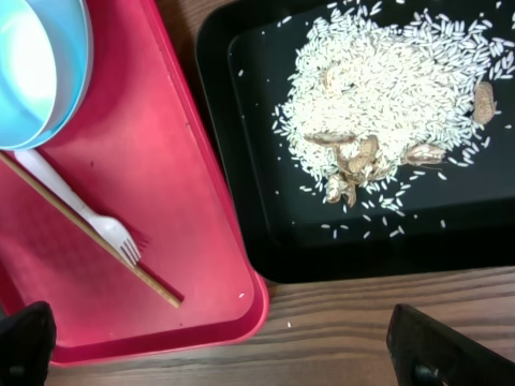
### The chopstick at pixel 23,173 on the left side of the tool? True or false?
true

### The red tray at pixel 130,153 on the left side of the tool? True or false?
true

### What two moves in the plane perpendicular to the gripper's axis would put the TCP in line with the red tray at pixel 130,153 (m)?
0.079 m to the left and 0.022 m down

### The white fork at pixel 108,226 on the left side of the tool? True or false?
true

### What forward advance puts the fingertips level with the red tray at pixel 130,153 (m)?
roughly 0.211 m

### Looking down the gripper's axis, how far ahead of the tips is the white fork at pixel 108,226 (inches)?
roughly 8.0 in

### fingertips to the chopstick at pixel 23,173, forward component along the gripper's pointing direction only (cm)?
roughly 23.6 cm

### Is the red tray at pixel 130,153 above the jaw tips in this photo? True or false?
true

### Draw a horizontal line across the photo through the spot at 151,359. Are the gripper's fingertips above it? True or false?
true

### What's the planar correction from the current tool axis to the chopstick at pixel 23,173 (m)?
0.191 m to the left and 0.050 m down

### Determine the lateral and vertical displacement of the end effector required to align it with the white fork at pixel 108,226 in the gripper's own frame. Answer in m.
0.104 m to the left and 0.090 m down

